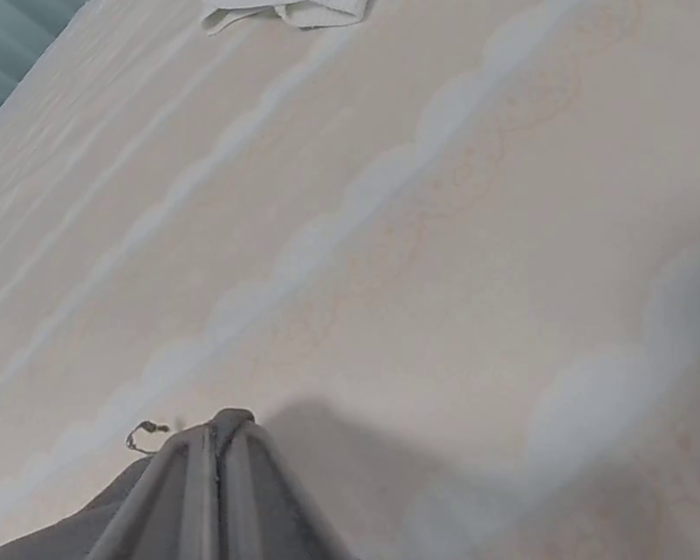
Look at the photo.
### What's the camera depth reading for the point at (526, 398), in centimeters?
8.8cm

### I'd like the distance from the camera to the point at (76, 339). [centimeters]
17.4cm

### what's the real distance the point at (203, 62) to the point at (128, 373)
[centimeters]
18.0cm

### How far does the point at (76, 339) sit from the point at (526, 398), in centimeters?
17.3cm

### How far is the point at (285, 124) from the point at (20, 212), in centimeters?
28.9cm

